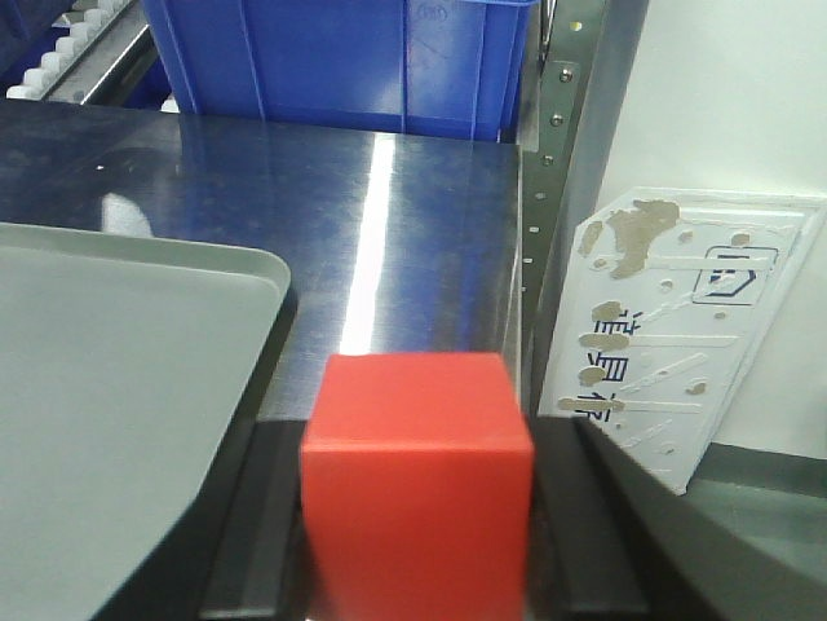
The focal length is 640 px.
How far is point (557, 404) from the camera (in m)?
1.04
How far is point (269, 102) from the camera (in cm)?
59.6
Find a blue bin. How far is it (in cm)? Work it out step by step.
Pixel: (429, 67)
Edge pixels: (167, 69), (518, 69)
Size in the image = 518 - 167 = 351 px
Physical size ≈ 31.5 cm
Depth = focal length · physical size / size in the image = 640 · 31.5 / 351 = 57.4 cm
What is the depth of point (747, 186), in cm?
79.6
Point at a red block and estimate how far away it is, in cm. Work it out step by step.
Pixel: (418, 452)
Edge pixels: (303, 487), (530, 487)
Size in the image = 530 - 303 = 227 px
Physical size ≈ 3.2 cm
Depth = focal length · physical size / size in the image = 640 · 3.2 / 227 = 9.0 cm
